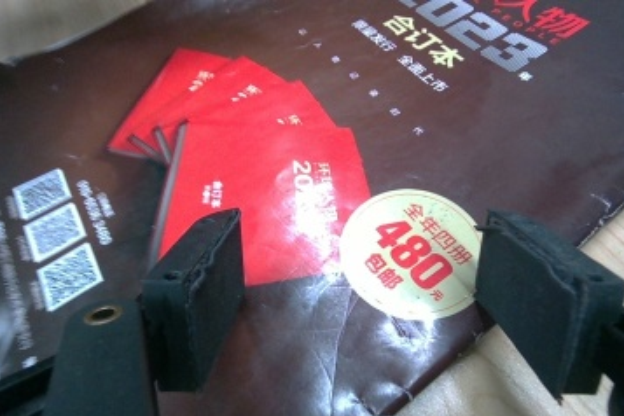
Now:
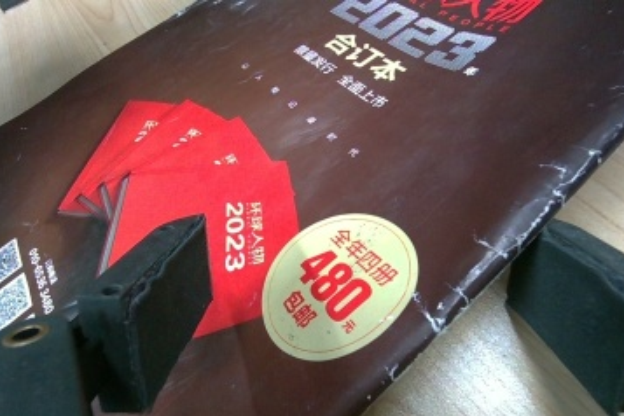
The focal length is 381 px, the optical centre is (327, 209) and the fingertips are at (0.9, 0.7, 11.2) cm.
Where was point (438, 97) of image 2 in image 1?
[496, 93]
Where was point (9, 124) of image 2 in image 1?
[43, 55]
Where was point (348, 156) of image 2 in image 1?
[413, 134]
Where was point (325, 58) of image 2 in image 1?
[385, 36]
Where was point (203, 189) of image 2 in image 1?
[268, 145]
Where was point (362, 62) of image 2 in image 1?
[421, 45]
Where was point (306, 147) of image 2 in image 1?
[370, 118]
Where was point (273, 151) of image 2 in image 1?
[337, 117]
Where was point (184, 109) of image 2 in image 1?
[241, 65]
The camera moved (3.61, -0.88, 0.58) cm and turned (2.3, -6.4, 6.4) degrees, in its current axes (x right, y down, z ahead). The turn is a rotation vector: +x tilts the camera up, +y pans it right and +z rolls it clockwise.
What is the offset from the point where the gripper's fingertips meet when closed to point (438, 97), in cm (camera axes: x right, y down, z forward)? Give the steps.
Same point in image 1: (496, 93)
Lens distortion: small
Without the rotation = (496, 93) rotated by (-2.3, 6.4, -6.4) degrees = (533, 82)
Disparity in x = 533 - 438 = 95 px
Pixels from centre = 533 - 327 = 206 px
Depth = (focal length * move right - pixels from centre * move ahead) / disparity = (381 * 3.61 - 206 * 0.58) / 95 = (1375.41 - 119.48) / 95 = 1255.93 / 95 = 13.2 cm
Right of the camera = (x - centre x) * depth / focal length = (438 - 327) * 13.2 / 381 = 3.8 cm
Down from the camera = (y - centre y) * depth / focal length = (97 - 209) * 13.2 / 381 = -3.9 cm
From the fingertips = (right, down, depth) - fingertips = (3.8, -3.9, 13.2) - (0.9, 0.7, 11.2) = (2.9, -4.6, 2.0) cm
Is that point where the fingertips would close? no
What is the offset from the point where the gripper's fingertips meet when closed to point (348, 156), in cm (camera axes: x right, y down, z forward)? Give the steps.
Same point in image 1: (413, 134)
Lens distortion: small
Without the rotation = (413, 134) rotated by (-2.3, 6.4, -6.4) degrees = (450, 136)
Disparity in x = 450 - 348 = 102 px
Pixels from centre = 450 - 327 = 123 px
Depth = (focal length * move right - pixels from centre * move ahead) / disparity = (381 * 3.61 - 123 * 0.58) / 102 = (1375.41 - 71.34) / 102 = 1304.07 / 102 = 12.8 cm
Right of the camera = (x - centre x) * depth / focal length = (348 - 327) * 12.8 / 381 = 0.7 cm
Down from the camera = (y - centre y) * depth / focal length = (156 - 209) * 12.8 / 381 = -1.8 cm
From the fingertips = (right, down, depth) - fingertips = (0.7, -1.8, 12.8) - (0.9, 0.7, 11.2) = (-0.2, -2.5, 1.6) cm
Is that point where the fingertips would close? no
